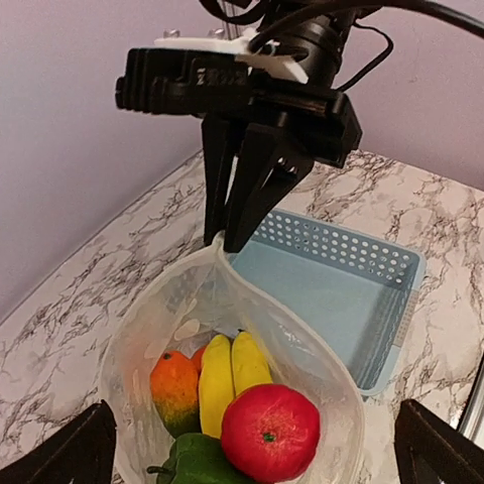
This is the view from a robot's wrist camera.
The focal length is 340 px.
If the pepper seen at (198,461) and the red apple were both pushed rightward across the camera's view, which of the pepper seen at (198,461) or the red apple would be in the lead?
the red apple
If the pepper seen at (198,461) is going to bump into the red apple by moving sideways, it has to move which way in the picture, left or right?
right
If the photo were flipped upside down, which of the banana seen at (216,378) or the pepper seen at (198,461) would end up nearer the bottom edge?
the banana
